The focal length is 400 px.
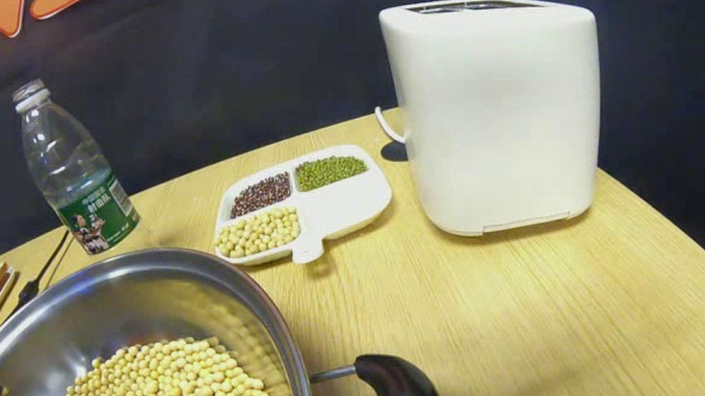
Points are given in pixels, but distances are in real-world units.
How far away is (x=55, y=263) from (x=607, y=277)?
58.3cm

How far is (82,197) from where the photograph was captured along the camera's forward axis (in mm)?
238

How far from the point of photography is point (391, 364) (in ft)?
0.434

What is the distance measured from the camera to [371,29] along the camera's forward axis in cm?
51.4

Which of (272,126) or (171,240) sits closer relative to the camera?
(171,240)

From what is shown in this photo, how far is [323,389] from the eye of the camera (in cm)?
17.0

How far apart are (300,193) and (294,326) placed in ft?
0.481

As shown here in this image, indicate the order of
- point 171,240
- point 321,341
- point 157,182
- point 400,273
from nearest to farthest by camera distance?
point 321,341 → point 400,273 → point 171,240 → point 157,182

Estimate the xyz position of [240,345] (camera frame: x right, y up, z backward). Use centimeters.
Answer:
(-5.9, -8.6, -18.2)

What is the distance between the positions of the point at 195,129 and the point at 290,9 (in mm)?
246

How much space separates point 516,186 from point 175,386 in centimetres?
23.5

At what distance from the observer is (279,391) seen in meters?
0.152

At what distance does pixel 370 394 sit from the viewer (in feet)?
0.532

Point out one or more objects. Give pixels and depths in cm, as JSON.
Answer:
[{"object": "pot", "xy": [114, 321], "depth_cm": 21.0}]

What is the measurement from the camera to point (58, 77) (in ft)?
1.431

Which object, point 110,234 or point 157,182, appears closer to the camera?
point 110,234

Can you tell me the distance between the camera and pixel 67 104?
0.464 m

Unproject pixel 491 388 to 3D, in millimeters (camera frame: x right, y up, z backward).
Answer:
(64, -97, -148)
